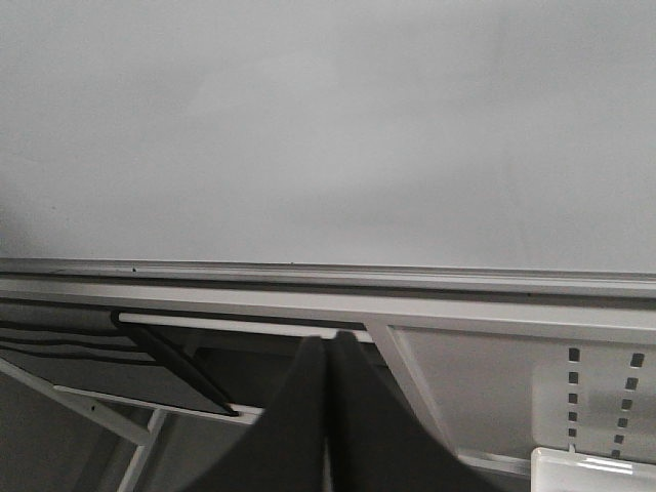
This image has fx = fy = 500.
camera range to the spot at x=599, y=377 (centimetres) = 37.8
camera range to the spot at x=218, y=264 (centimetres) = 38.4
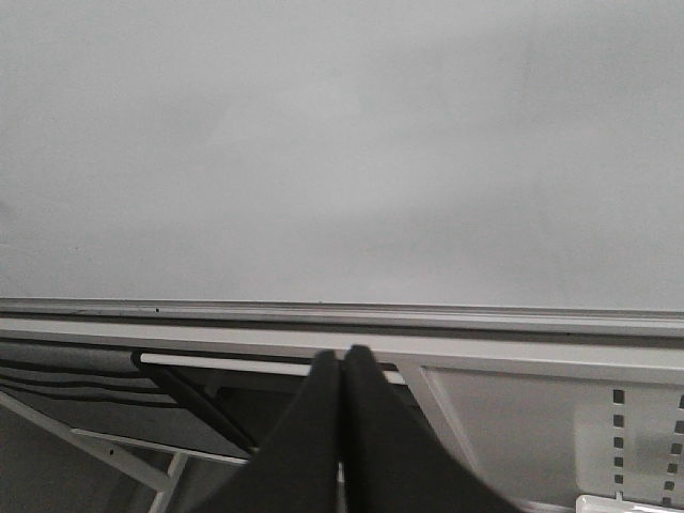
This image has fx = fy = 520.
camera range to the spot at x=359, y=355 (centimetres) = 10.6
camera range to the spot at x=156, y=76 (centimetres) = 23.9
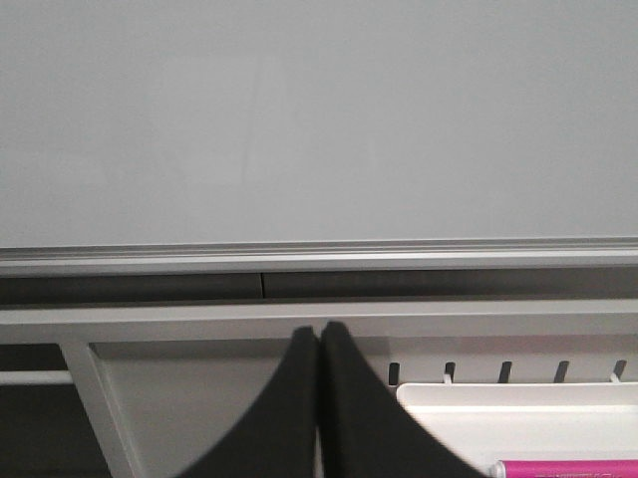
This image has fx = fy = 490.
camera range to the spot at x=524, y=154 (centimetres) = 26.2
camera range to the spot at x=499, y=182 (centimetres) = 27.1
